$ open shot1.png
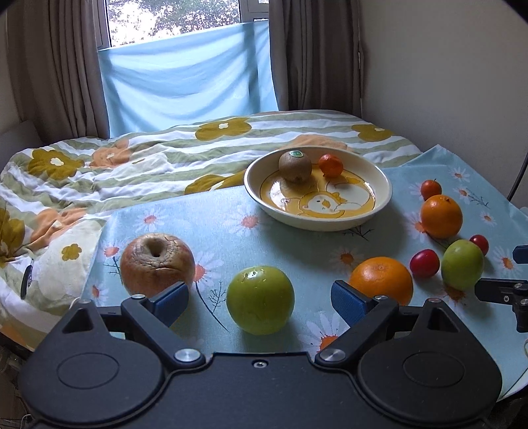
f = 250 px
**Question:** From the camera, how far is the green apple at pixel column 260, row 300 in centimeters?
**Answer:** 17.1 cm

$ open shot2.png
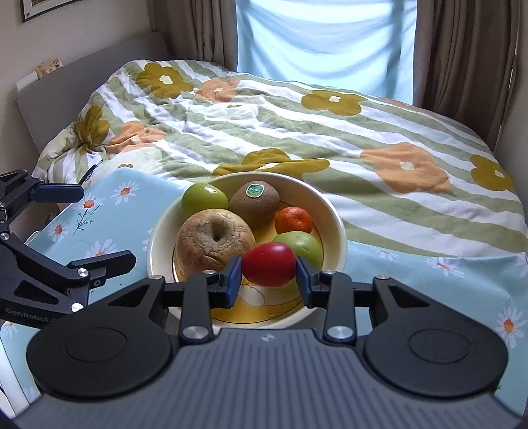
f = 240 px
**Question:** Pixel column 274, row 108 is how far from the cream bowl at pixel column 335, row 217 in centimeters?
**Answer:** 80.3 cm

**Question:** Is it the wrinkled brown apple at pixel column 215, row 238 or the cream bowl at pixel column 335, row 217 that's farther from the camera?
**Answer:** The cream bowl

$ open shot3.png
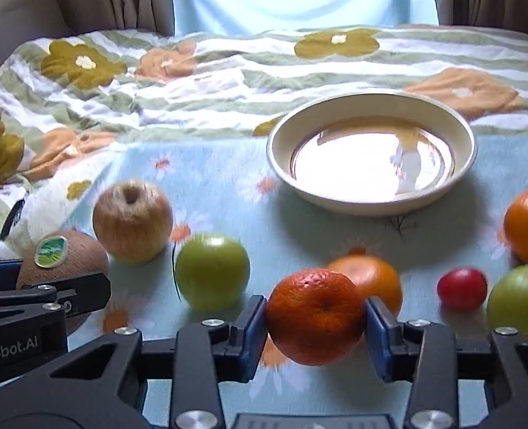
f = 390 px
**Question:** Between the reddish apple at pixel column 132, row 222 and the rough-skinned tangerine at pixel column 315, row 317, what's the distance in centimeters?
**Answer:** 22.3 cm

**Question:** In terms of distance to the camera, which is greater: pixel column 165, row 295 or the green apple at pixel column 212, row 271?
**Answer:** Pixel column 165, row 295

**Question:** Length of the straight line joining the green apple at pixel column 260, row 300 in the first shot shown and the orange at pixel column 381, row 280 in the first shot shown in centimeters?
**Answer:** 9.8 cm

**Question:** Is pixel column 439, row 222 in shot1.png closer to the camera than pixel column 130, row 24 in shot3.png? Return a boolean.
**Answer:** True

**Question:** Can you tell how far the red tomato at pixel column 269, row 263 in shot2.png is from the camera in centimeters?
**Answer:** 13.3 cm

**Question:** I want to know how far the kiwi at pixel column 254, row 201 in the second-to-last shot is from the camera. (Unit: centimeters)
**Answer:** 26.5 cm

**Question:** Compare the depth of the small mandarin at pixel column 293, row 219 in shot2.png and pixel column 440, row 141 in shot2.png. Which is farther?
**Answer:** Pixel column 440, row 141 in shot2.png

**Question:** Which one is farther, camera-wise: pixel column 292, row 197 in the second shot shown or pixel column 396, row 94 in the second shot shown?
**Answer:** Pixel column 396, row 94 in the second shot shown

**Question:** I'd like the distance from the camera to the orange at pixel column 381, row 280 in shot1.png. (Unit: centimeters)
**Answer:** 17.7 cm

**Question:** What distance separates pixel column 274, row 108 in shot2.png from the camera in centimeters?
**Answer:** 94.3 cm

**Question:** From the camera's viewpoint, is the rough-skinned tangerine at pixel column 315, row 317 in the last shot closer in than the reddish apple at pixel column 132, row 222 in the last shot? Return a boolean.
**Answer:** True

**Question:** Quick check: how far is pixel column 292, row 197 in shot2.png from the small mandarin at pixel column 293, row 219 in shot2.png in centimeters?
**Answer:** 4.9 cm

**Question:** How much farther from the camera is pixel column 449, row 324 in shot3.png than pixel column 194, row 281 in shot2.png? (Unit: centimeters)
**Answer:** 15.0 cm

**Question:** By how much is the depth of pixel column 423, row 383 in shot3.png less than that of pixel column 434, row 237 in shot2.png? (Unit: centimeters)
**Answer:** 39.0 cm

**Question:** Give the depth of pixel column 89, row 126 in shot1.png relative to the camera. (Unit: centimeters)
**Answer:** 119.1 cm

